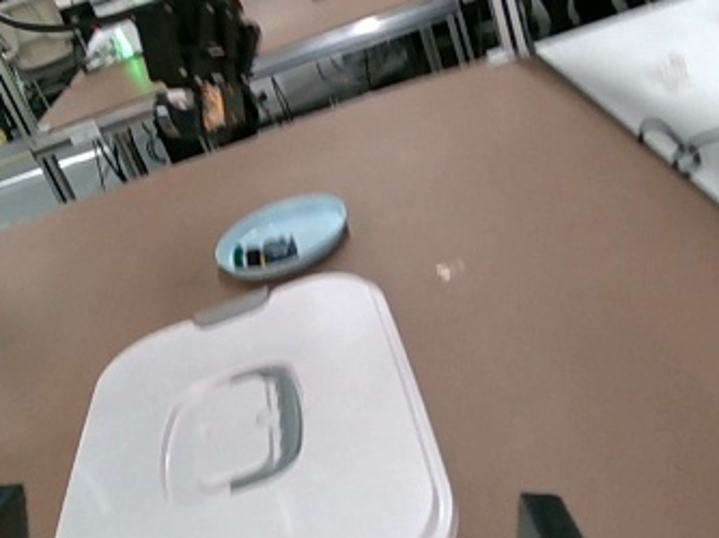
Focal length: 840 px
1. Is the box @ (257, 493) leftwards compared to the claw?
yes
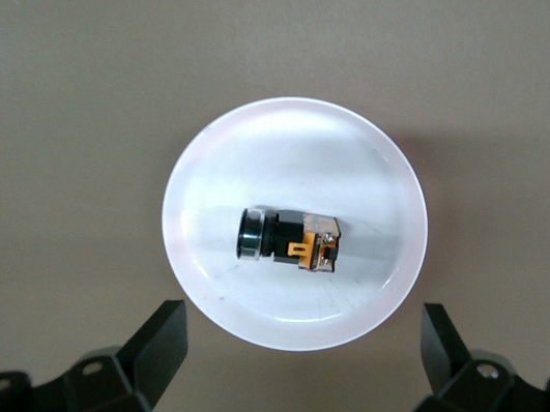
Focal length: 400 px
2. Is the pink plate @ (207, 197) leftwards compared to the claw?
yes
